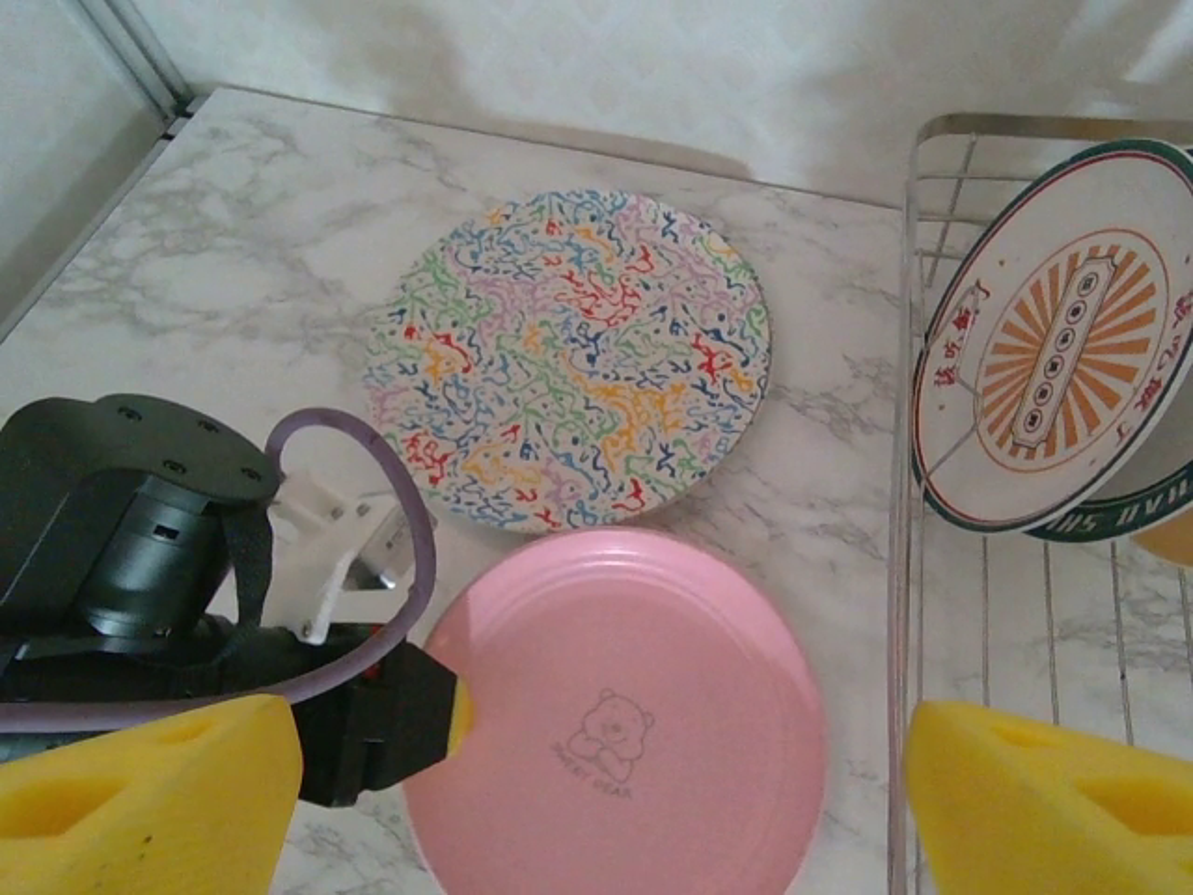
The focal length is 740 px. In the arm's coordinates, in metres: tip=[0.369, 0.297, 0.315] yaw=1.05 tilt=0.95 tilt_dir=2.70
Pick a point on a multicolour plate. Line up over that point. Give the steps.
Multicolour plate: at (569, 357)
Spot straight below the gripper: (669, 832)
Gap right in the picture ≈ -0.051 m
Gap up in the picture ≈ 0.265 m
Picture right, in the arm's axes = (cos(yaw), sin(yaw)) = (cos(1.05), sin(1.05)) = (0.498, 0.867)
Picture up, in the arm's axes = (-sin(yaw), cos(yaw)) = (-0.867, 0.498)
Move = gap right × picture right + gap up × picture up = -0.051 × (0.498, 0.867) + 0.265 × (-0.867, 0.498) = (-0.255, 0.088) m
Target = tip + move = (0.369, 0.297) + (-0.255, 0.088) = (0.114, 0.385) m
Length of the move = √((-0.255)² + 0.088²) = 0.270 m
Lined up before moving (within 0.02 m)? 0.270 ≥ 0.02, so no
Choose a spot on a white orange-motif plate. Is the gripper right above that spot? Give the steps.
White orange-motif plate: at (1054, 344)
Spot straight below the gripper: (669, 832)
Gap right in the picture ≈ 0.187 m
Gap up in the picture ≈ 0.194 m
Picture right, in the arm's axes = (cos(yaw), sin(yaw)) = (cos(1.05), sin(1.05)) = (0.498, 0.867)
Picture up, in the arm's axes = (-sin(yaw), cos(yaw)) = (-0.867, 0.498)
Move = gap right × picture right + gap up × picture up = 0.187 × (0.498, 0.867) + 0.194 × (-0.867, 0.498) = (-0.075, 0.259) m
Target = tip + move = (0.369, 0.297) + (-0.075, 0.259) = (0.294, 0.556) m
Length of the move = √((-0.075)² + 0.259²) = 0.270 m
Lined up (within 0.02 m)? 0.270 ≥ 0.02, so no
